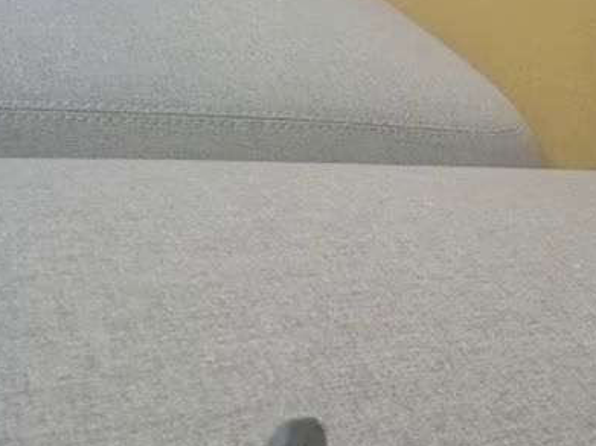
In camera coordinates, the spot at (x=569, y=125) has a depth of 65.0 centimeters.
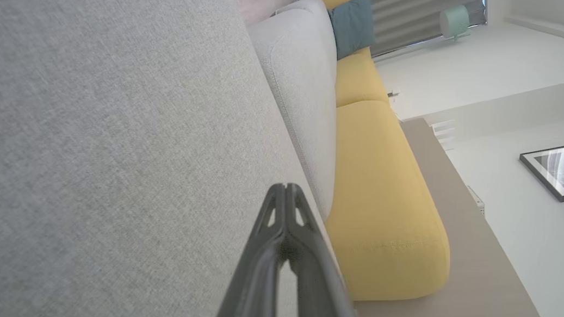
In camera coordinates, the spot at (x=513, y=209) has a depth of 133.3 centimeters.
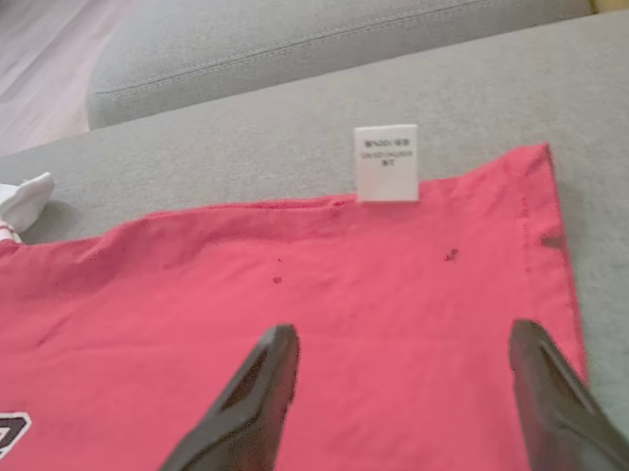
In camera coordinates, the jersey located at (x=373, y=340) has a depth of 18.5 centimeters.
